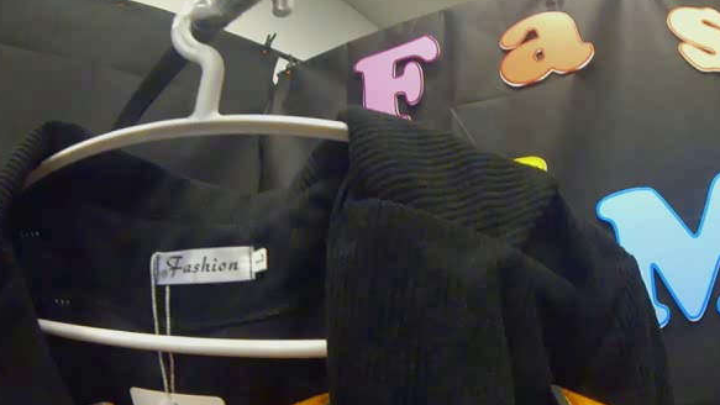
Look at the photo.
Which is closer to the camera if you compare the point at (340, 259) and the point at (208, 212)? The point at (340, 259).
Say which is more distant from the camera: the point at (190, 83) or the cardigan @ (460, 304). The point at (190, 83).
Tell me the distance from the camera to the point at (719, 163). Roughly 47.5 cm.
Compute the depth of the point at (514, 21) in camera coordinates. Roughly 86.9 cm.
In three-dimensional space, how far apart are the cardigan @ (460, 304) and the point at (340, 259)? Roughly 4.2 cm.
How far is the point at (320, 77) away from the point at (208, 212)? Roughly 113.5 cm.
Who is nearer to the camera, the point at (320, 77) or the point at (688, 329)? The point at (688, 329).
